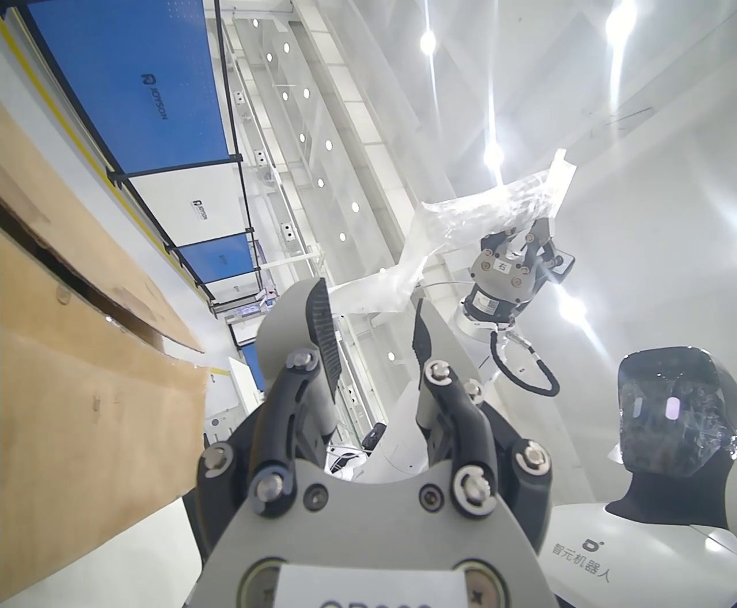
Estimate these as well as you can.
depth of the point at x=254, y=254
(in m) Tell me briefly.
The depth of the point at x=254, y=254 is 4.279 m.
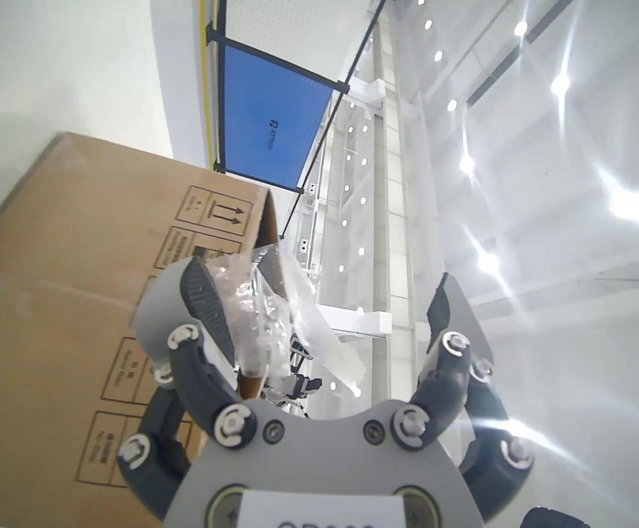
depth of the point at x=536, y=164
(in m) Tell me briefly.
The depth of the point at x=536, y=164 is 5.285 m.
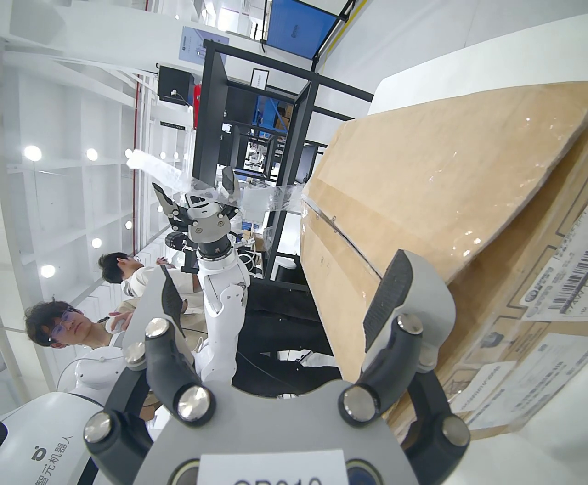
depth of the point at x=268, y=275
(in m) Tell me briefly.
The depth of the point at x=268, y=275 is 0.955 m.
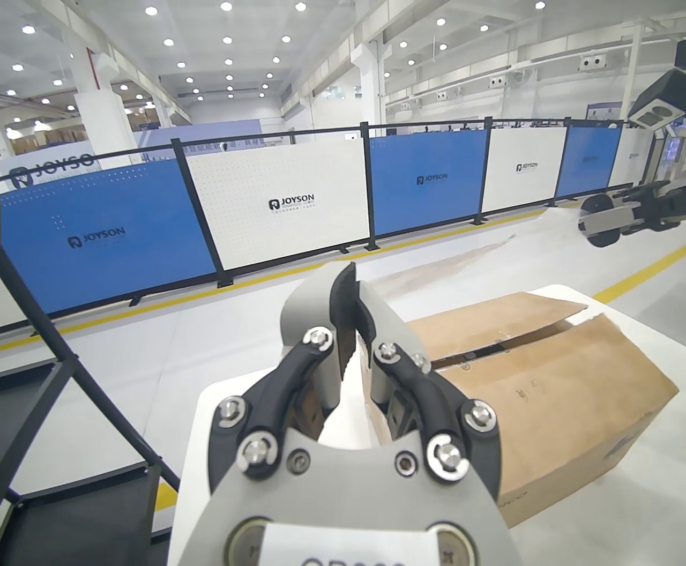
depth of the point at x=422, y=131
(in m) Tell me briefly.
The depth of the point at x=422, y=131 is 2.400 m.
